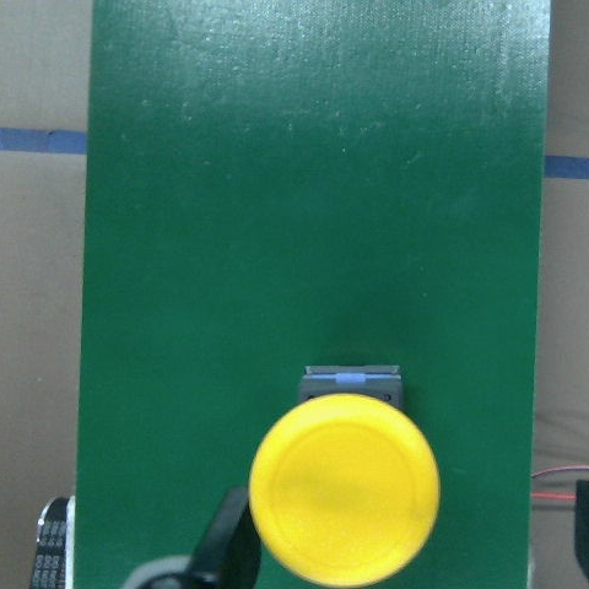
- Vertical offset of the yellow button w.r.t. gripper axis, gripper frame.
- up 1.9 centimeters
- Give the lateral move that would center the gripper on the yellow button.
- left 1.7 centimeters
